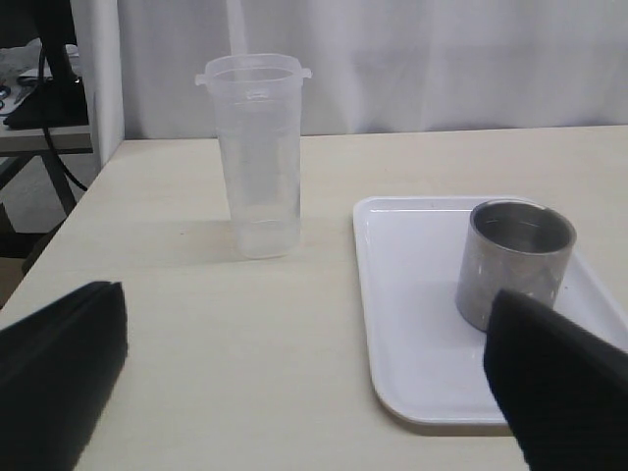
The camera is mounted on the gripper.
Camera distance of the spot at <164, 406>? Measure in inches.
12.4 inches
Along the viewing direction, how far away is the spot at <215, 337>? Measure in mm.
365 millimeters
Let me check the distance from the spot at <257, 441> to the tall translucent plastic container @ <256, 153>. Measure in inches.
8.2 inches
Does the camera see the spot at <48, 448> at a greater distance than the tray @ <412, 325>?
No
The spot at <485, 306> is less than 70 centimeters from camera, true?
Yes
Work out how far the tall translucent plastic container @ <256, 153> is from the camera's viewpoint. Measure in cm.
38.8 centimeters
